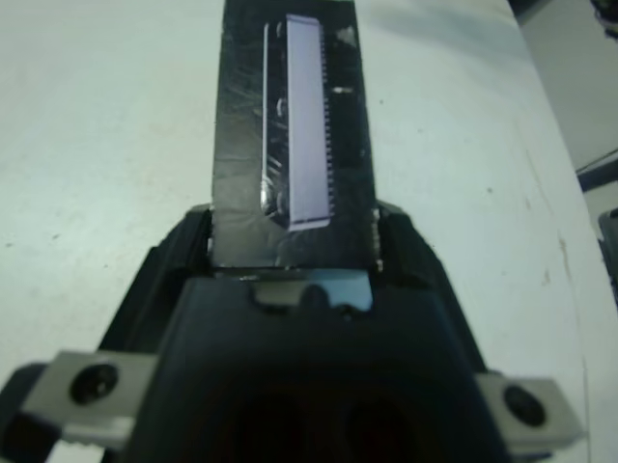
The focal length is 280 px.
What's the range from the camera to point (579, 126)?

36.6cm

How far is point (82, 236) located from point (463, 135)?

23.2cm

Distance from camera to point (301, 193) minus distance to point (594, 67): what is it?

-26.0cm

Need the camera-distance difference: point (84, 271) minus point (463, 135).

-8.8cm

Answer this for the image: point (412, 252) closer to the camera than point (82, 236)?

Yes

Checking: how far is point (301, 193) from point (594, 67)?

52.3cm

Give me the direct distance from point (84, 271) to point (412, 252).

12.1cm

